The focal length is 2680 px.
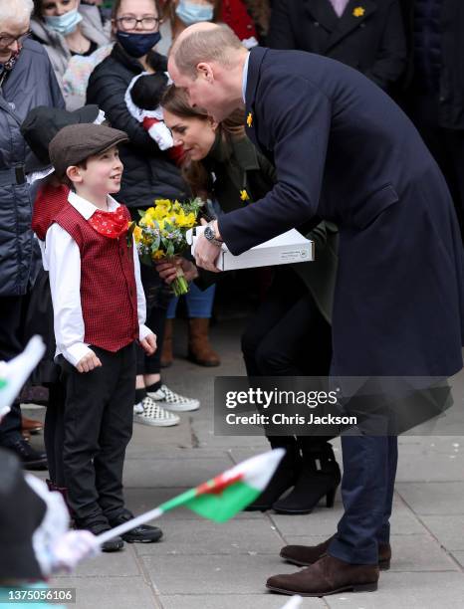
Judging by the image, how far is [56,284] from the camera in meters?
9.65

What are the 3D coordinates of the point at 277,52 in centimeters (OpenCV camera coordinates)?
(15, -83, 881)

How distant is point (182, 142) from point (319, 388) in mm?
1153

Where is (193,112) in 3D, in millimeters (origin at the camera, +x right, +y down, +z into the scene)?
(-150, -748, 10477)

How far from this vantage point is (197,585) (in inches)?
368

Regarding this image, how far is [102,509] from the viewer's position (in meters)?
10.2

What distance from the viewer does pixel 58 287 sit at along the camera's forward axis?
9.63 m

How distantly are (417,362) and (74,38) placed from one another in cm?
580

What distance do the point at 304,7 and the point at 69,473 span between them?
223 inches

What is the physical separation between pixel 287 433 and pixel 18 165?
5.30 feet

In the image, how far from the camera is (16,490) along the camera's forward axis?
16.4 feet

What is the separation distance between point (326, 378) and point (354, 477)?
1.90m

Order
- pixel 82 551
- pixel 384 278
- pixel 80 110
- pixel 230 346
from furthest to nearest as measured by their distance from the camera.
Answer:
1. pixel 230 346
2. pixel 80 110
3. pixel 384 278
4. pixel 82 551

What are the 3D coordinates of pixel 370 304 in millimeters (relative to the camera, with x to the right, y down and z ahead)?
(461, 2, 8914)

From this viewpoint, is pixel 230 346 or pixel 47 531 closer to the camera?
pixel 47 531

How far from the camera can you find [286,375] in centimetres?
1070

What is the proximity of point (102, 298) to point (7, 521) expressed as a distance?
491 centimetres

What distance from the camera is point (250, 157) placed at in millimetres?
10484

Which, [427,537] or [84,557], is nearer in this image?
[84,557]

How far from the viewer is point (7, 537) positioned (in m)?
5.01

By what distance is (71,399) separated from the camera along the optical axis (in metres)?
9.92

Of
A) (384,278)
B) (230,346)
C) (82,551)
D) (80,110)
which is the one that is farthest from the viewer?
(230,346)
